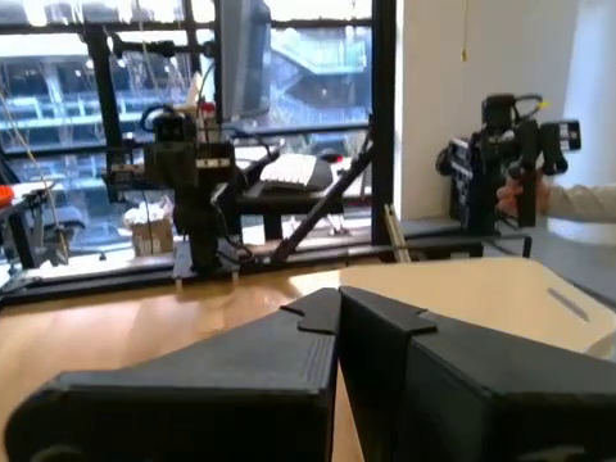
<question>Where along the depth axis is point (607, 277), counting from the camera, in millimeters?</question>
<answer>about 2238 mm</answer>
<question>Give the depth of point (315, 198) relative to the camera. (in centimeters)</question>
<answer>about 105.8 cm</answer>
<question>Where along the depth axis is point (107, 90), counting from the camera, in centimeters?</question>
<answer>about 110.0 cm</answer>
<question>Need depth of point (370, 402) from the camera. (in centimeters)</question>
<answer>about 7.7 cm</answer>
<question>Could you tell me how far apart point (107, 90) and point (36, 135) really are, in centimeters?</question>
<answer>about 186.6 cm</answer>
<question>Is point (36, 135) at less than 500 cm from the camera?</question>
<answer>yes</answer>
